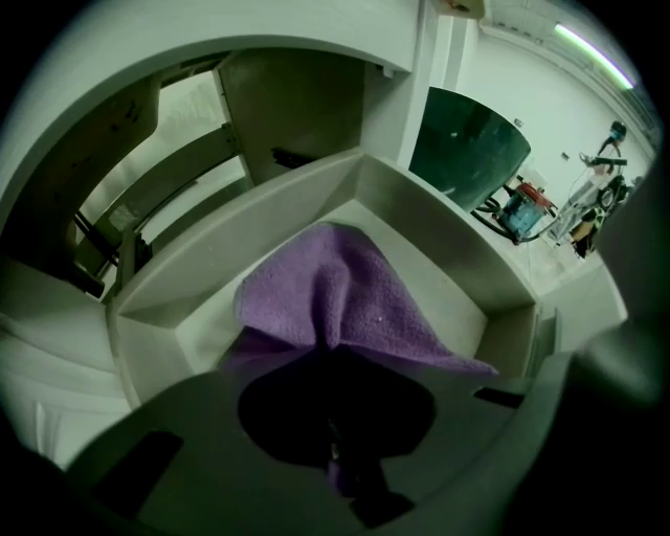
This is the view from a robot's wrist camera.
How far is the open white drawer at (461, 224) from me, looking through this camera in cm?
11.0 cm.

camera to the purple cloth at (335, 294) distance pls
Measure in cm.
12.6 cm.

Depth estimate for the spot at (270, 344), please. Measure in cm.
11.3 cm.

how far is it the open white drawer at (461, 224) to the purple cloth at (335, 294)
Measure in cm.
12.2 cm.

What's the distance from my viewpoint to the spot at (289, 160) in cm?
25.5 cm.

